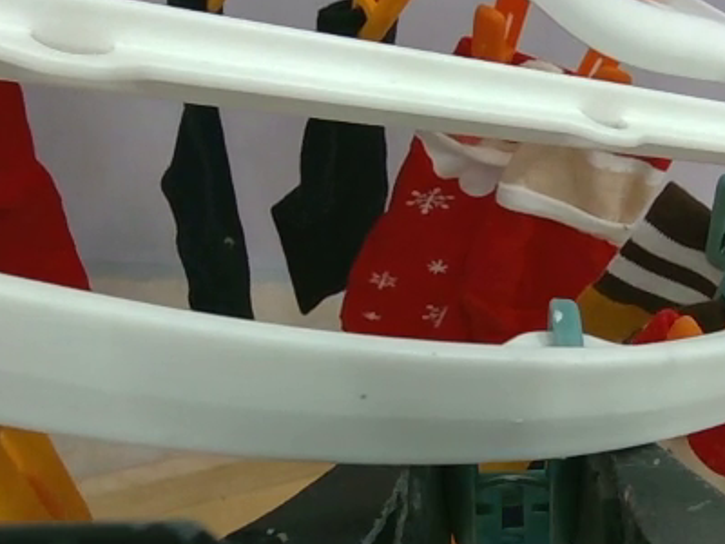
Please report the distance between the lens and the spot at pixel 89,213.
70.3 centimetres
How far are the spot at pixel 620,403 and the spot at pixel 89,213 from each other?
66.3 centimetres
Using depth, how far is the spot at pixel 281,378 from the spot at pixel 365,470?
1.9 centimetres
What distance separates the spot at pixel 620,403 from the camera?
9.3 centimetres
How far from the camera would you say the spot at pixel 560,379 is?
9.0 centimetres
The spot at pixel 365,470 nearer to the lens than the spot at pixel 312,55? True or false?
true
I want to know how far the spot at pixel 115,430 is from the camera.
8.5 centimetres
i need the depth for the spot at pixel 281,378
8.5 centimetres
